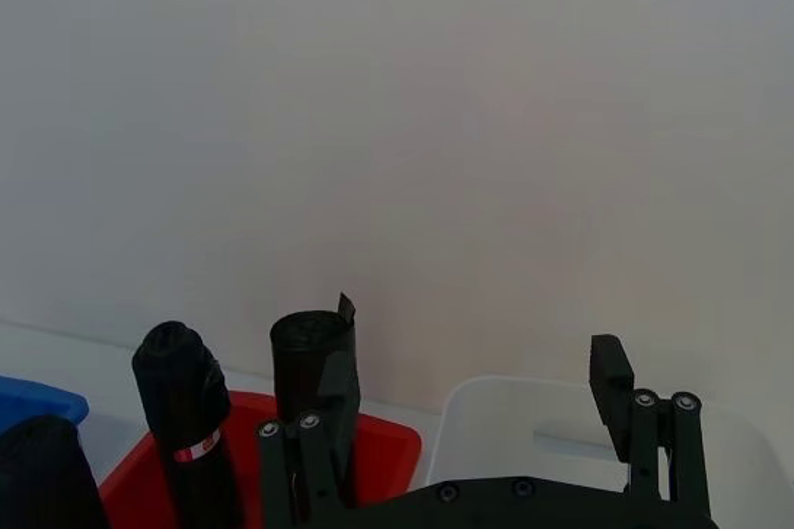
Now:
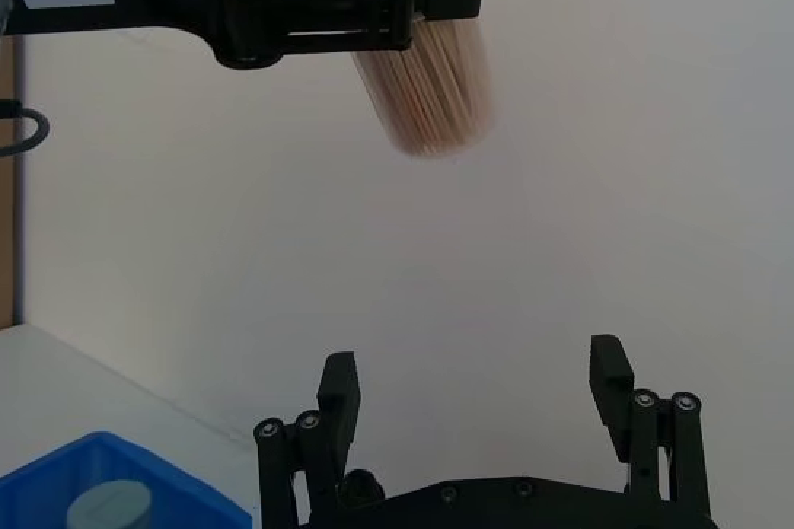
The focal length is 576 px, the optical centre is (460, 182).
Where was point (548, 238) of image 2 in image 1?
[331, 48]
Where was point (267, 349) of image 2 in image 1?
[77, 236]
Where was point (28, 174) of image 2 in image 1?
out of view
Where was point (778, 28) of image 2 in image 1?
out of view
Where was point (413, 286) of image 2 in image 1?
[208, 132]
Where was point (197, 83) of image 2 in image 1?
out of view
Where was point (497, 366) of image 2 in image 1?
[314, 195]
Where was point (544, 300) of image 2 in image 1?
[343, 116]
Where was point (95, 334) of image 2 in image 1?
out of view
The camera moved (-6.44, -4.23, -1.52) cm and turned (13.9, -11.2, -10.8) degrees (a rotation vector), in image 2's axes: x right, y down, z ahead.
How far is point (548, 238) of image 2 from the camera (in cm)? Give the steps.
Match in image 1: (331, 48)
Lens distortion: small
Corrected for the turn = (331, 48) rotated by (-13.9, 11.2, 10.8) degrees = (461, 181)
Shift in x = 461 - 548 = -87 px
Pixels from centre = 461 - 460 = 1 px
Depth = (focal length · move right - pixels from centre · move ahead) / shift = (576 · (-6.44) - 1 · (-1.52)) / (-87) = (-3709.44 - (-1.52)) / (-87) = -3707.92 / (-87) = 42.6 cm
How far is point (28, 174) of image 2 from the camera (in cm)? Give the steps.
Match in image 1: out of view, so can't triangulate
Depth by eye ≈ 70.5 cm
